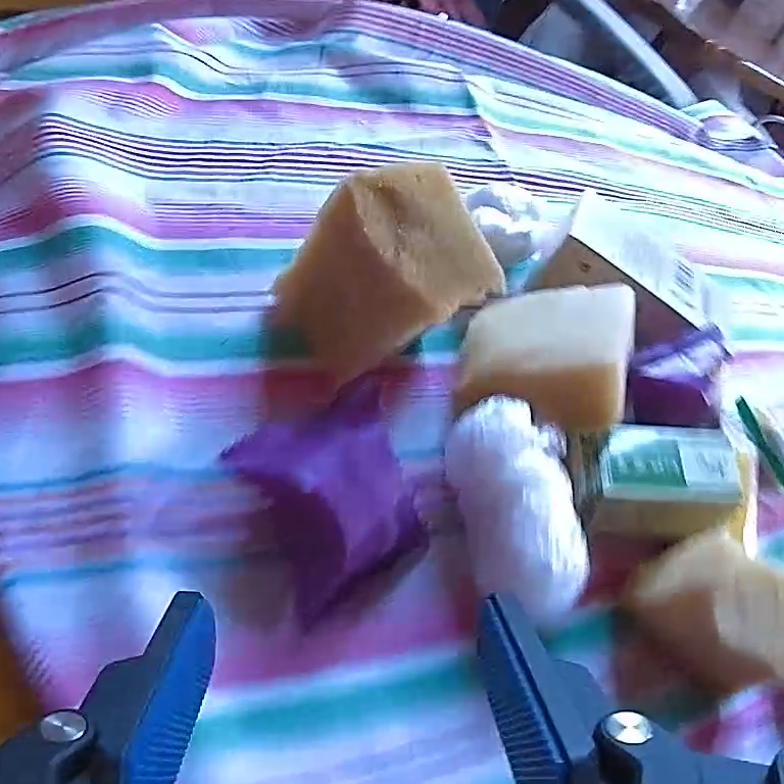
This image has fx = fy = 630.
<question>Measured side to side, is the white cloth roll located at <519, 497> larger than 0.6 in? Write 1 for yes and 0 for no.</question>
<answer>1</answer>
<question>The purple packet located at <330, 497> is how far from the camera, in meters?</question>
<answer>Approximately 0.179 m</answer>
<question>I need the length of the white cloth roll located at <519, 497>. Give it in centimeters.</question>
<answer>Approximately 7.9 cm</answer>
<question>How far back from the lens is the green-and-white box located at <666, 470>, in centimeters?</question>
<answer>Approximately 21.4 cm</answer>
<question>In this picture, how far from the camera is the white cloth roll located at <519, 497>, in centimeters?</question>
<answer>Approximately 19.7 cm</answer>
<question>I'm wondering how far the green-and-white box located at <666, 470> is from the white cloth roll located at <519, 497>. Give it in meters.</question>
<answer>Approximately 0.067 m</answer>
